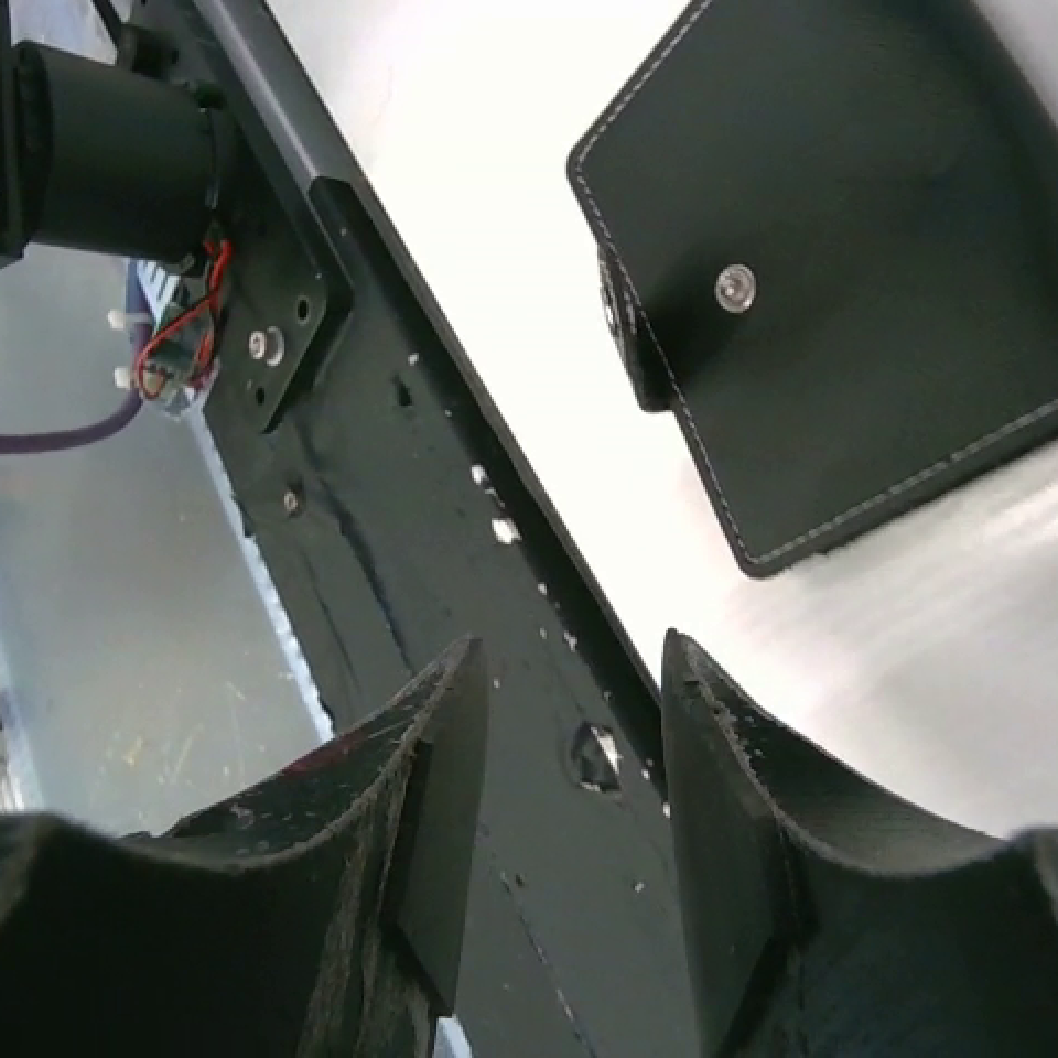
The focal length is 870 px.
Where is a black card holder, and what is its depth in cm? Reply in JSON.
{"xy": [873, 285], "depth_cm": 14.5}
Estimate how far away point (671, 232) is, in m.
0.171
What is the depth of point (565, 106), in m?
0.209
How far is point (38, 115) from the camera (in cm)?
26.2
